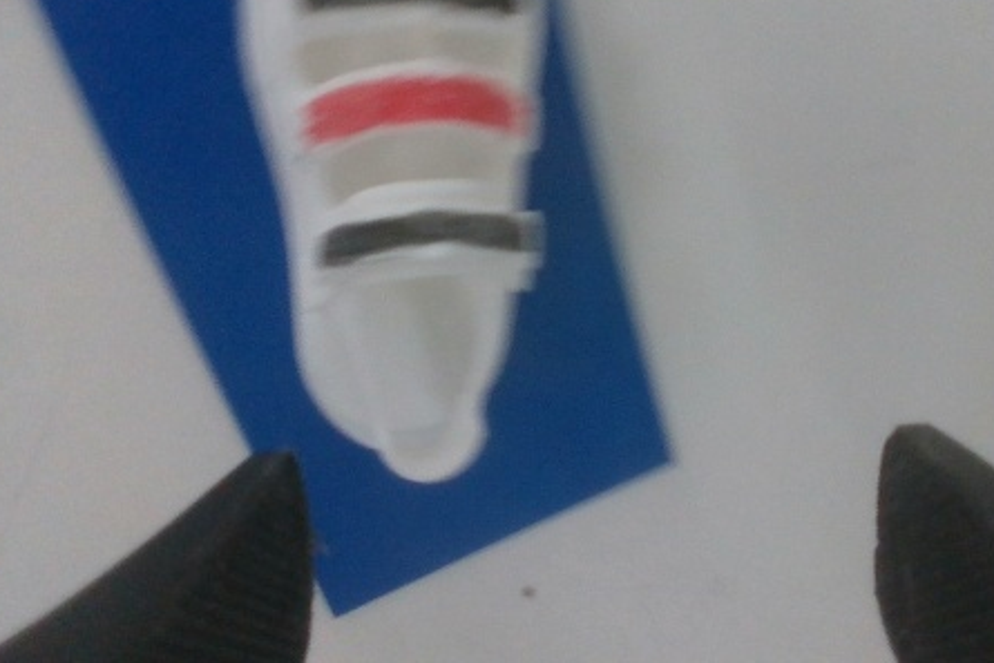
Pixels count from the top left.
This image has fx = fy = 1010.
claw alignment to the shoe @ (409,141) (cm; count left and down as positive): (3.7, -2.3)
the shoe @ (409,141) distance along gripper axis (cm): 9.4
